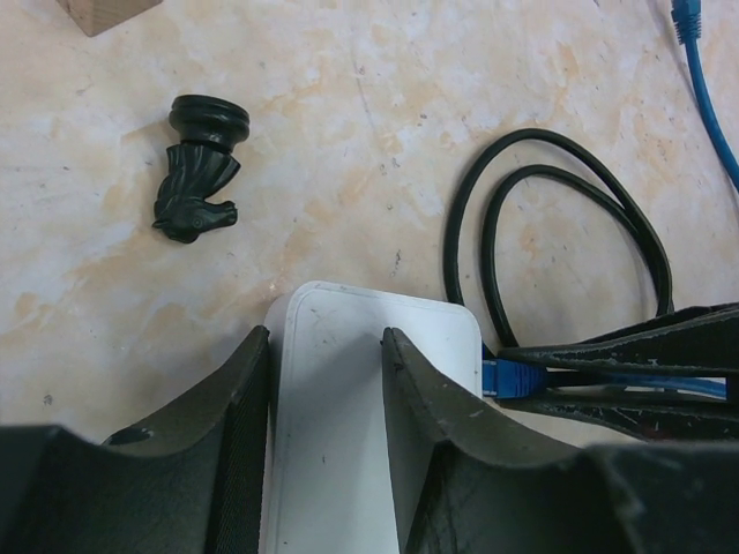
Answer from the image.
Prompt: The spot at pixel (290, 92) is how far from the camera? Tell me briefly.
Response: The spot at pixel (290, 92) has a depth from the camera of 18.0 centimeters.

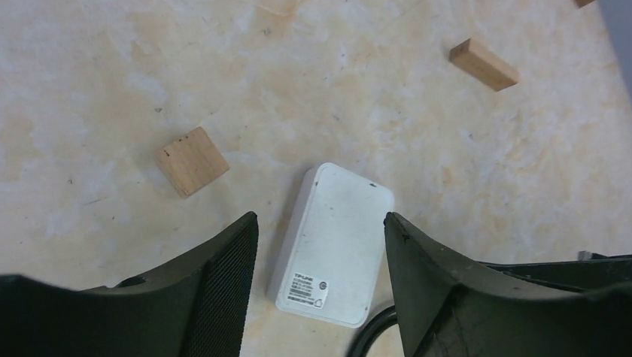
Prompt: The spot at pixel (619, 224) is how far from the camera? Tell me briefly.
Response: The spot at pixel (619, 224) has a depth from the camera of 43.1 centimeters.

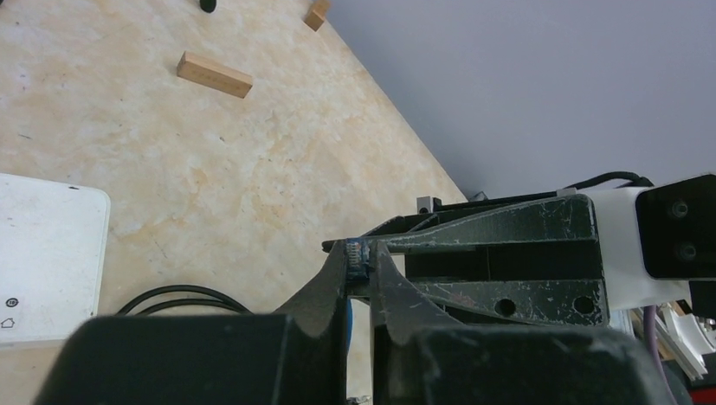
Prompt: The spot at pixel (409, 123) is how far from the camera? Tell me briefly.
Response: The spot at pixel (409, 123) has a depth from the camera of 74.9 centimeters.

